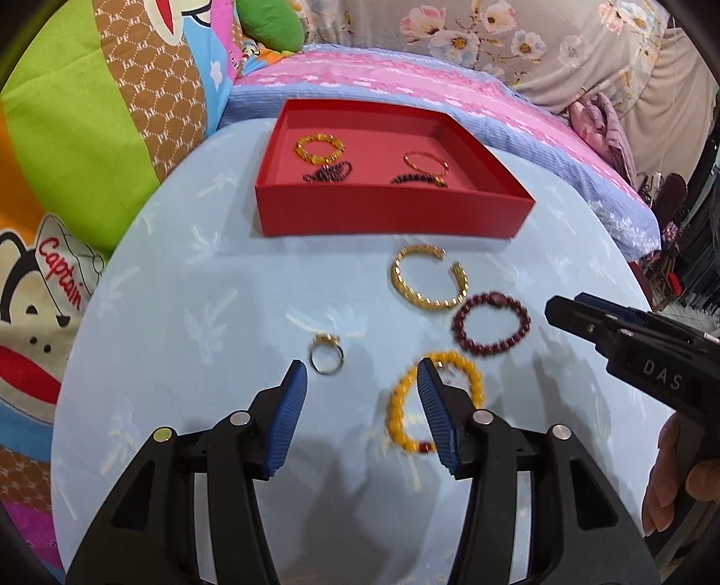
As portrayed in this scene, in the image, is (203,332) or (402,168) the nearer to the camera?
(203,332)

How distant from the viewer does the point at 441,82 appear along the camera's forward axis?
61.7 centimetres

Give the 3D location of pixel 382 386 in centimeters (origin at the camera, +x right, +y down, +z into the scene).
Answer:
(1.3, 5.5, 15.6)

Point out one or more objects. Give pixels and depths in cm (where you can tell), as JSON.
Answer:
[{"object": "red box", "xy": [387, 212], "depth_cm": 20.5}, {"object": "small ring", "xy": [327, 357]}, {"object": "thin gold bangle", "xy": [425, 163]}, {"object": "yellow beaded bracelet", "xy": [318, 147]}, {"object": "twisted gold cuff", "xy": [430, 281], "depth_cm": 20.5}, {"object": "yellow bead bracelet", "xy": [395, 409]}]

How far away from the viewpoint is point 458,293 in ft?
0.663

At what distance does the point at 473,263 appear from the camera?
22.3cm

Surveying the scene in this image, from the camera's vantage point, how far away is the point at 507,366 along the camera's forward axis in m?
0.171

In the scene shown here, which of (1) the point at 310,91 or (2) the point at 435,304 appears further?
(1) the point at 310,91

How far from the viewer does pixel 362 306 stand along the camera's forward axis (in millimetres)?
186

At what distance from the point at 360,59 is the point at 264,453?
3.306ft

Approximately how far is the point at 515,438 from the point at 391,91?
0.562m

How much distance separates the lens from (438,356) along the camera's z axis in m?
0.168

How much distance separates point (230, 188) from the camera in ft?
0.801

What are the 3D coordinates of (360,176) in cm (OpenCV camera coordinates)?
(0.0, -12.3, 27.7)

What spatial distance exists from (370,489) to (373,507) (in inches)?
0.42

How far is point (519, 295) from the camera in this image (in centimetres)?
21.0

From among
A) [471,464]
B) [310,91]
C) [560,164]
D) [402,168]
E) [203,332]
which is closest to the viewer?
[471,464]
